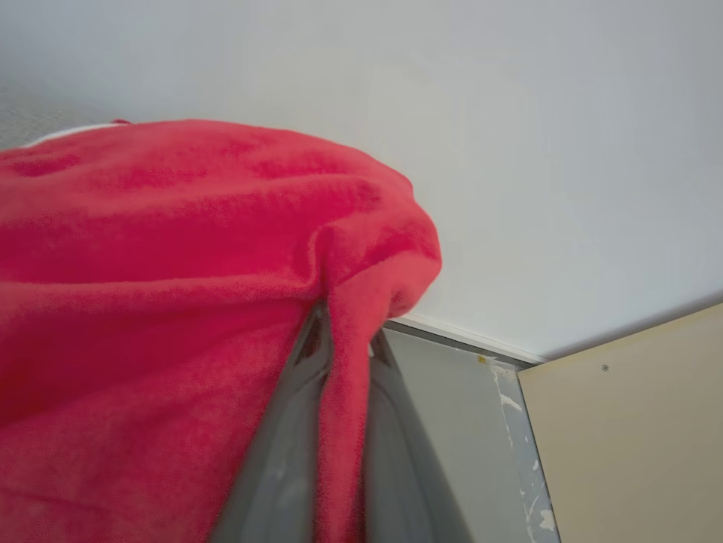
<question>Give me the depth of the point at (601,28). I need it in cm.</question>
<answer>The camera is 31.3 cm from the point at (601,28).</answer>
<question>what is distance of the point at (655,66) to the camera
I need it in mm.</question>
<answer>336 mm.</answer>
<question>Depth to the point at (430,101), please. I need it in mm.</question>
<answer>About 354 mm from the camera.</answer>
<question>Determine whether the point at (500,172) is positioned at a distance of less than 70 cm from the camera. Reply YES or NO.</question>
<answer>YES</answer>
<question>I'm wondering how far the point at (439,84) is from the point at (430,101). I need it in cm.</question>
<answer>Best guess: 1.6 cm.</answer>
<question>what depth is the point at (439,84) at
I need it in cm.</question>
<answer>Estimated at 34.4 cm.</answer>
